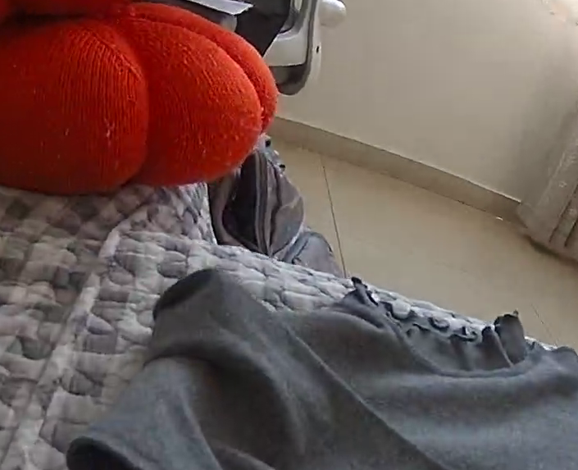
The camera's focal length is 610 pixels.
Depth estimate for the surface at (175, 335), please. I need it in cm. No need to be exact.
25 cm, roughly.
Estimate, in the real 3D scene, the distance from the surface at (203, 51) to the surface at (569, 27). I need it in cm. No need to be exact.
roughly 214 cm
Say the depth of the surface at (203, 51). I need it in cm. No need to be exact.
That's 47 cm.
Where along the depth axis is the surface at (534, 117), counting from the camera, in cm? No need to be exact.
It's 226 cm away.
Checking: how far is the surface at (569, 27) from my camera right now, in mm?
2130 mm or so.
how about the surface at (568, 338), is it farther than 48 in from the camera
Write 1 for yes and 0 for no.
1
